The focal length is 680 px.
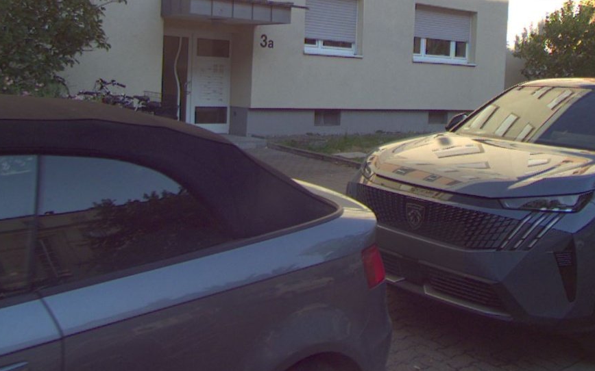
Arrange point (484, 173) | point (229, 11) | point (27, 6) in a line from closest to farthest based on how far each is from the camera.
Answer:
1. point (484, 173)
2. point (27, 6)
3. point (229, 11)

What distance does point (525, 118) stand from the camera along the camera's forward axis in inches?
246

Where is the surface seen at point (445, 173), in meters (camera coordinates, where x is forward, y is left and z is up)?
(4.22, -0.89, 0.08)

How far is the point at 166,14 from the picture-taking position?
484 inches

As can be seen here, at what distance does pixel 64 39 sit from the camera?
8.85 meters

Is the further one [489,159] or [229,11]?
[229,11]

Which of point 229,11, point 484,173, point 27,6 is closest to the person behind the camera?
point 484,173

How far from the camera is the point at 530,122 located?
6242 mm

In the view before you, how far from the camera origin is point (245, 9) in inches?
467

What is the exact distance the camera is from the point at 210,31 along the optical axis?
13530mm

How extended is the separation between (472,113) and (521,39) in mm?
19627

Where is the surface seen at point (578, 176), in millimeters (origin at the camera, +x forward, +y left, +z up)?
(3888, -1549, 56)

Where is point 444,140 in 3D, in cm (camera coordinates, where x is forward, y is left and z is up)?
(489, -104, 31)

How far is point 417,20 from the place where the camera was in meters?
16.6

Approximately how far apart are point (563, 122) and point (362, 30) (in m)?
9.61

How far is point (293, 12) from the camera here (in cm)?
1388

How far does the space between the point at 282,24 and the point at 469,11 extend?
650 cm

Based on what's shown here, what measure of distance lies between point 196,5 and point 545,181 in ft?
27.8

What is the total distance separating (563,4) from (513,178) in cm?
2364

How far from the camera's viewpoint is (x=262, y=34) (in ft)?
44.1

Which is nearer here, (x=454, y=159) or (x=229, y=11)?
(x=454, y=159)

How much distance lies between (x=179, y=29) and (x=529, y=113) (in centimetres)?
843
